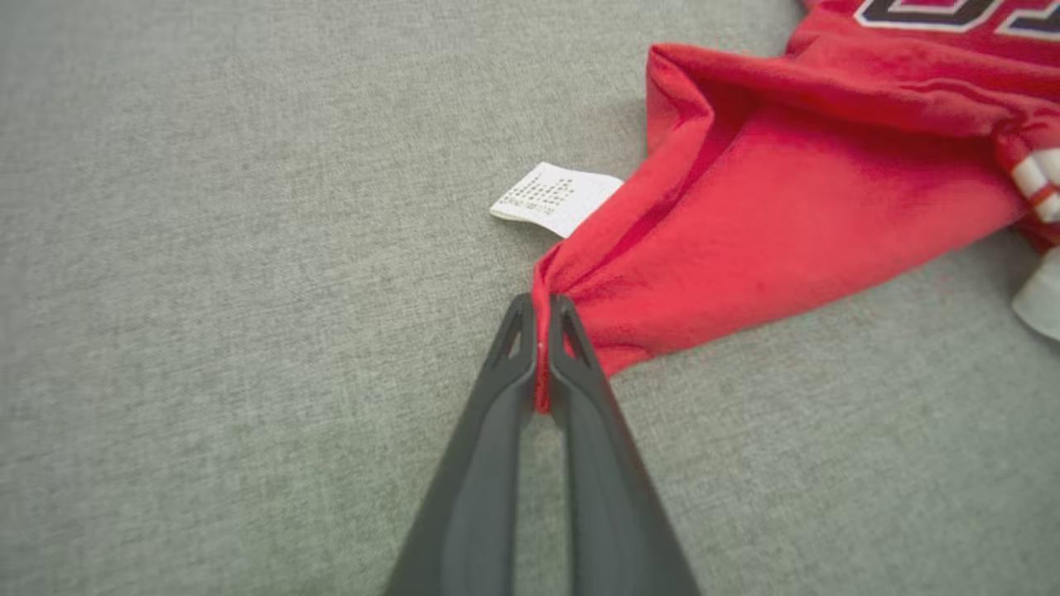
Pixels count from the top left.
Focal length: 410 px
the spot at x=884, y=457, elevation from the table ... 0 mm
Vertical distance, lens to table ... 110 mm
